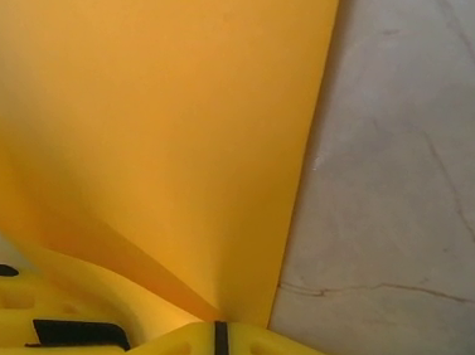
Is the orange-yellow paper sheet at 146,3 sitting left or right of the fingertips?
Left.

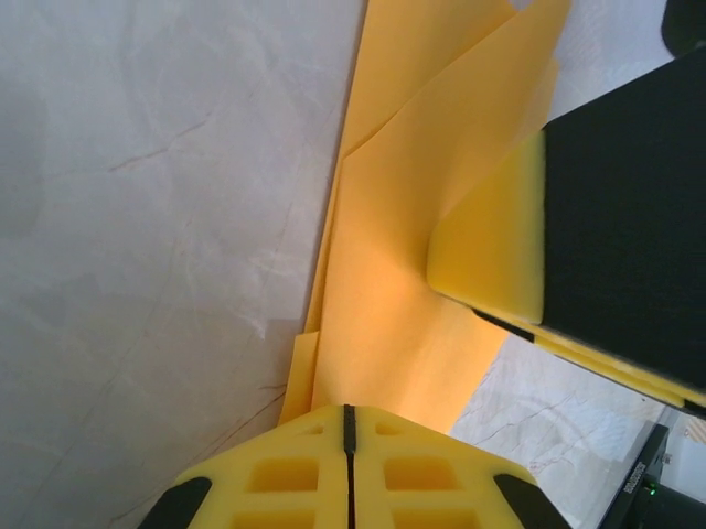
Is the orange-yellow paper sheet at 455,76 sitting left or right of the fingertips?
Right.

